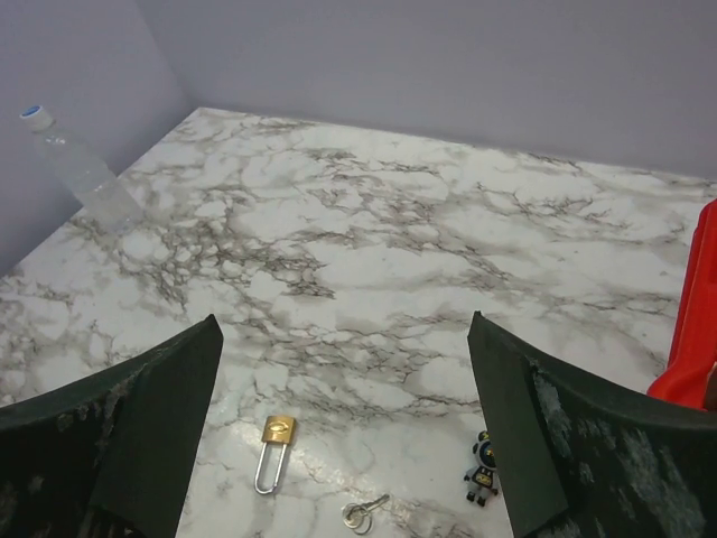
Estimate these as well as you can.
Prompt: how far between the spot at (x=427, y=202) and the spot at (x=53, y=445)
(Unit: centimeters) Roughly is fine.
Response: I'd say 58 cm.

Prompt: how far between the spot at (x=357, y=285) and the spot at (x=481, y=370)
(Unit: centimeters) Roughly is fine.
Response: I'd say 41 cm.

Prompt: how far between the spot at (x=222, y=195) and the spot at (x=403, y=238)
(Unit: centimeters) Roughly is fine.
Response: I'd say 33 cm.

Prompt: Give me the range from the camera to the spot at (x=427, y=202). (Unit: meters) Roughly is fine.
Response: Maybe 0.61 m.

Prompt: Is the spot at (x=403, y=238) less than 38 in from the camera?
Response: Yes.

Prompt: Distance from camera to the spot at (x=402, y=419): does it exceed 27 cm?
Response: Yes.

